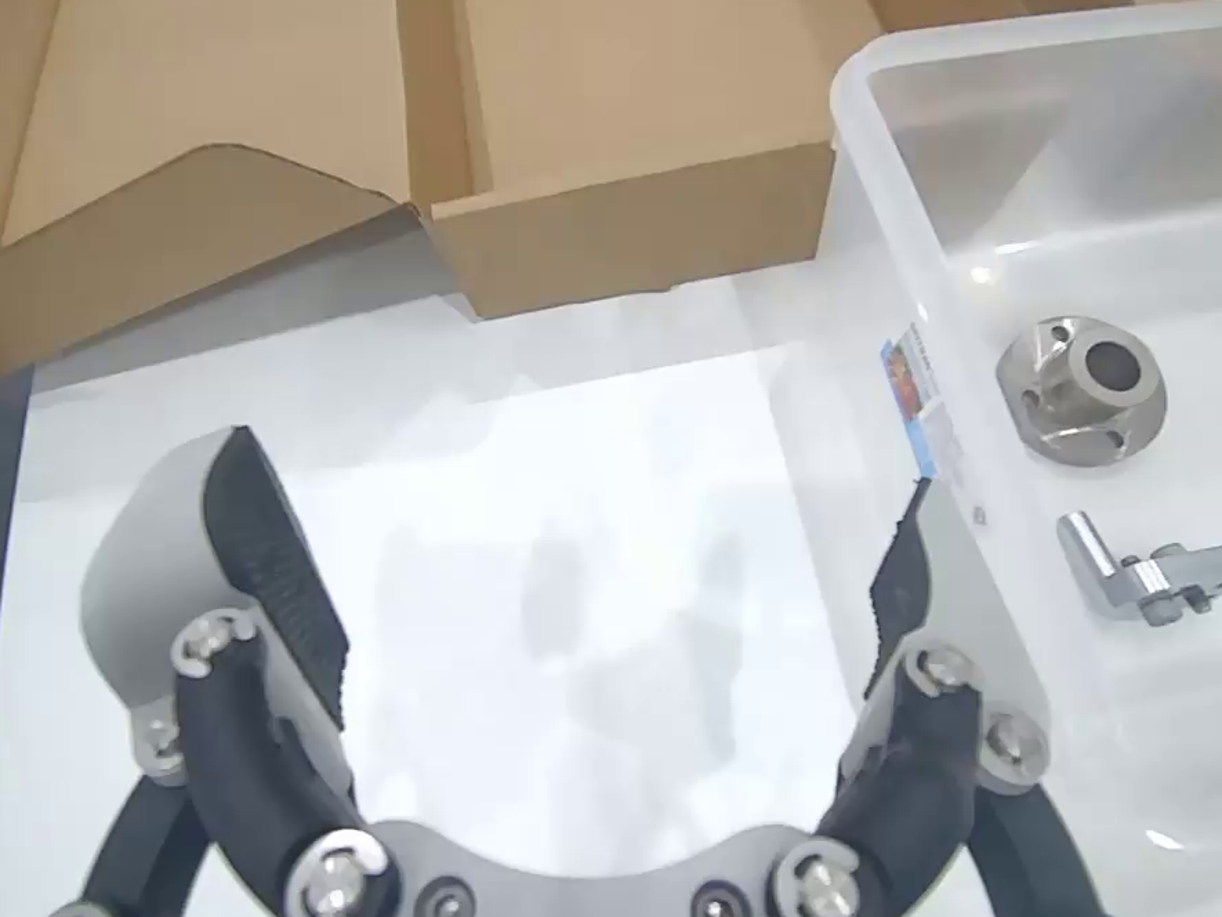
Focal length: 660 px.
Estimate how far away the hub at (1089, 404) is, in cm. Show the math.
Physical span ≈ 5.5 cm
Opposite edges: (1055, 317), (1113, 463)
Span in the image = √((1113 - 1055)² + (463 - 317)²) = 157 px
Distance from the camera = focal length · physical span / span in the image = 660 · 5.5 / 157 = 23.1 cm
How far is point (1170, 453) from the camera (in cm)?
22.1
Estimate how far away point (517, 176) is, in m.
0.283
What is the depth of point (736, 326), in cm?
25.4
